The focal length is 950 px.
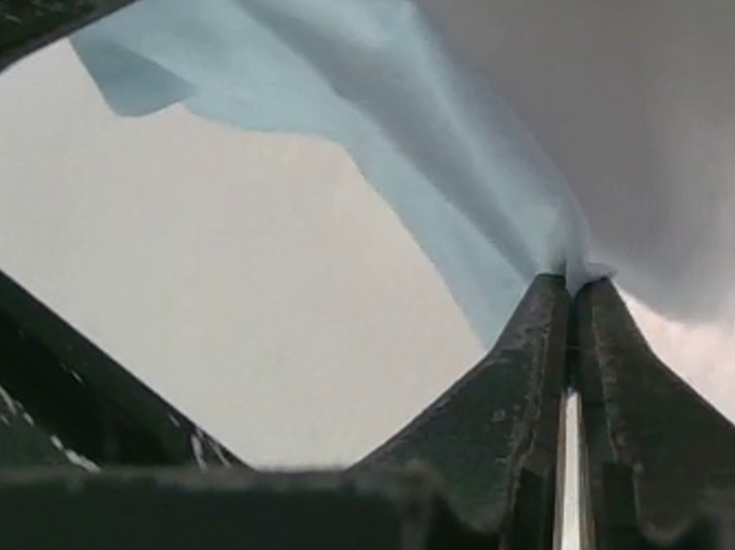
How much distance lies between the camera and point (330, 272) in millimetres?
251

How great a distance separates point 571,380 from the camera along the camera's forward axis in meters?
0.104

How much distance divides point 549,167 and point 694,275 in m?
0.059

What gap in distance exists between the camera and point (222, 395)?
0.289 meters

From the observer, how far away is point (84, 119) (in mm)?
290

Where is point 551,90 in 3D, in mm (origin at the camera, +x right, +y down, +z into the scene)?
(39, -40, 199)

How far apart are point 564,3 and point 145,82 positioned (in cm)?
8.5

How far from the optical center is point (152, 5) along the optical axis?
0.597 feet

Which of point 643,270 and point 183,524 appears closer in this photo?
point 183,524

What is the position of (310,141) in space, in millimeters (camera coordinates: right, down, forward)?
(-13, -34, 243)

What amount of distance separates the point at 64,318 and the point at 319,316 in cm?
10.2

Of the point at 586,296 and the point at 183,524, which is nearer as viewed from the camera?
the point at 183,524

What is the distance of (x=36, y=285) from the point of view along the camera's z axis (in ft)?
1.071

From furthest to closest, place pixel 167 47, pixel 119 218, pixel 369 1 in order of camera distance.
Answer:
pixel 119 218, pixel 167 47, pixel 369 1

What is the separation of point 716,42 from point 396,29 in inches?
2.51

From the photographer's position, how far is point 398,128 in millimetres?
160

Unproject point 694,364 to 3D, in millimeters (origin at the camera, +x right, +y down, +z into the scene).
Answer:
(70, 20, 197)

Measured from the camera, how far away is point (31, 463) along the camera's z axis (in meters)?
0.348

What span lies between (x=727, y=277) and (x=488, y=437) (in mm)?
119

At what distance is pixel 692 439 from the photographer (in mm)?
81

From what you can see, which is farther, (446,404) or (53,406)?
(53,406)

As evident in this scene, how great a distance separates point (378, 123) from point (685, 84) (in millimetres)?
65

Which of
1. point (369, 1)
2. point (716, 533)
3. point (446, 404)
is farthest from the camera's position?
point (369, 1)
